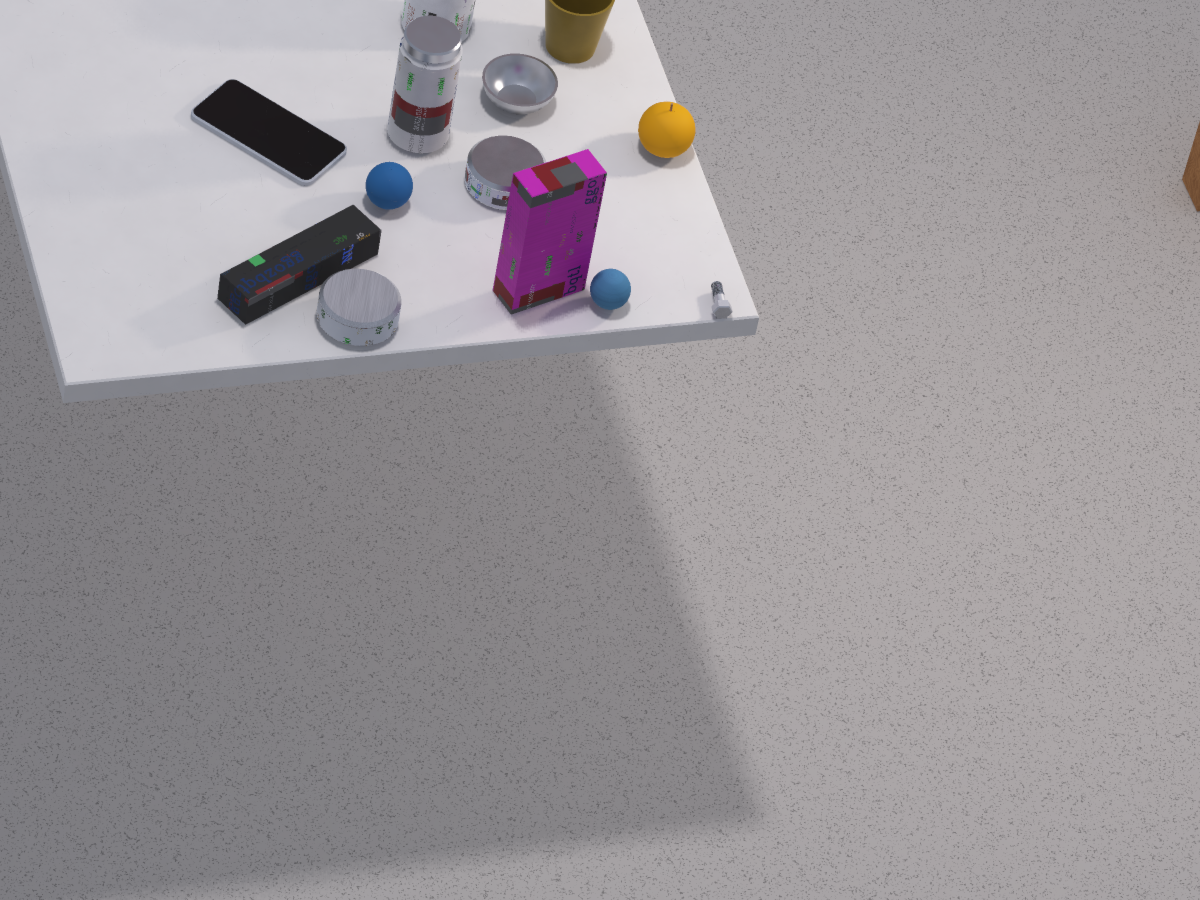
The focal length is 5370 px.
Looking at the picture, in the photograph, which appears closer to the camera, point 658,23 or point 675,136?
point 675,136

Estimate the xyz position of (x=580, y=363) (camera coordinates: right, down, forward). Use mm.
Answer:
(-24, -106, 6569)

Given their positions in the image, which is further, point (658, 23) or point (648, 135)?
point (658, 23)

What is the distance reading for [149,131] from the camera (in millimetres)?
5679

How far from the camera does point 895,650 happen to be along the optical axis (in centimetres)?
632.1

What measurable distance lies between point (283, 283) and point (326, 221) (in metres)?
0.102

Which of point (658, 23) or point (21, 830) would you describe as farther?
point (658, 23)

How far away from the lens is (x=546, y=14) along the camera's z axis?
19.062 ft

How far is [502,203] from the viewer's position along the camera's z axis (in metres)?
5.660

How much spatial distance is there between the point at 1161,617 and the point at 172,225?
145.4 cm

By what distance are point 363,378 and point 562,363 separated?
0.249m

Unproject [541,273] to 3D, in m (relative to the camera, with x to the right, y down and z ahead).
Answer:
(-0.060, -0.182, 5.545)

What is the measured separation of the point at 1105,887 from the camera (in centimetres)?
612.0

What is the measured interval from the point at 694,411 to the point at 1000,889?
2.562 feet

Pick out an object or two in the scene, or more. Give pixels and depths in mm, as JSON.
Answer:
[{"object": "ball", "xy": [610, 289], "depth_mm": 5562}, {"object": "phone", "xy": [269, 132], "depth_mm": 5691}]

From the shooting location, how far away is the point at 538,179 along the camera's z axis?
546.1cm

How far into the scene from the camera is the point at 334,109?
5.741 metres

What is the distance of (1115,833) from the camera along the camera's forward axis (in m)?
6.177
